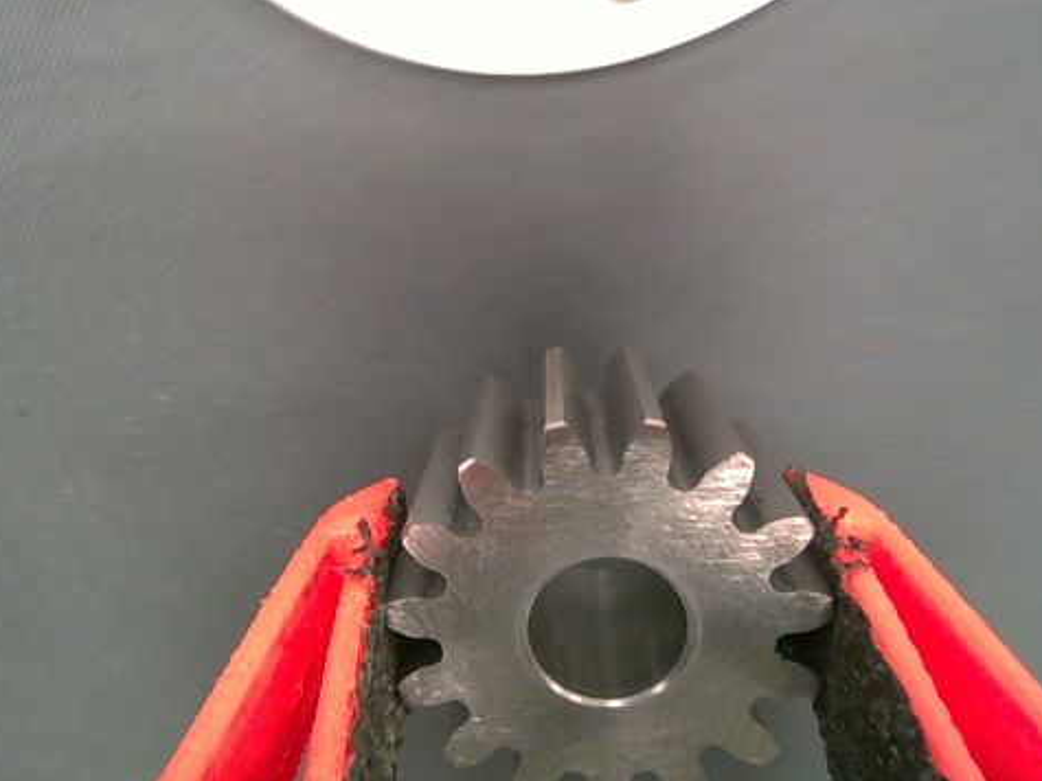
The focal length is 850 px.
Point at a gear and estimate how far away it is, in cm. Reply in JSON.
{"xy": [610, 617], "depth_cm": 8.3}
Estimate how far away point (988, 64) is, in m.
0.120
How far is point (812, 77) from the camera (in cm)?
12.2
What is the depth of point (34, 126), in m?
0.127
